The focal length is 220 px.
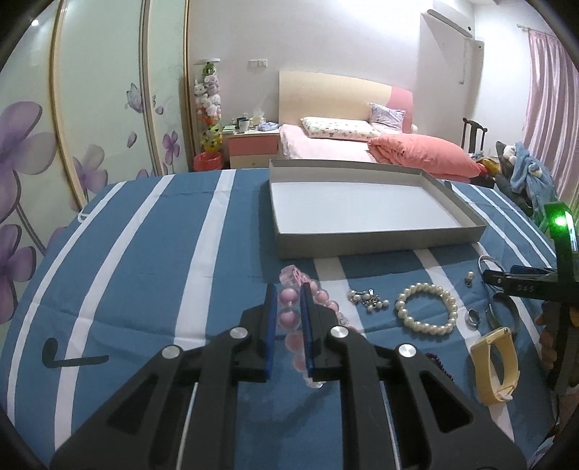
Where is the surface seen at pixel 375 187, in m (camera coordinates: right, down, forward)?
(0.157, -0.089, 0.377)

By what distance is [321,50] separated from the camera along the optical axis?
1.549 meters

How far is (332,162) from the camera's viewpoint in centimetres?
37.7

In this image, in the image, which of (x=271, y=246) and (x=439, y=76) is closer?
(x=271, y=246)

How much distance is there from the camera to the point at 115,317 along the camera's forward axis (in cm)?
15.6

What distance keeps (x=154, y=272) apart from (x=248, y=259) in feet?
0.349

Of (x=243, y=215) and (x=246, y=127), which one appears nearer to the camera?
(x=243, y=215)

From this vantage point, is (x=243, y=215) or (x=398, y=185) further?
(x=398, y=185)

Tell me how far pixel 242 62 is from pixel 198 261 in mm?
2142

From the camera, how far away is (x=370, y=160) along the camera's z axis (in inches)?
53.62

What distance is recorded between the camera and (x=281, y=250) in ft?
0.723

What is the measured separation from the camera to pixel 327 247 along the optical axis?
22.4 cm

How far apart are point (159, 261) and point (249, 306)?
12.0 cm

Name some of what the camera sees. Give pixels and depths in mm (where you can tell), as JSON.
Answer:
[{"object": "grey tray", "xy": [380, 243], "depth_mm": 230}, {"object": "pink bead bracelet", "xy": [289, 318]}, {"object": "pink paw charm", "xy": [290, 274], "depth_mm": 130}]

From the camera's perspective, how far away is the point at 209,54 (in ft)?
4.761

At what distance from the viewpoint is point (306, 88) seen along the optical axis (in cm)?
175.2

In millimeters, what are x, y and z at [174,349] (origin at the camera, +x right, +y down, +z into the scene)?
(-38, 37, 59)

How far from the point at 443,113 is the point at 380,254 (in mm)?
2959
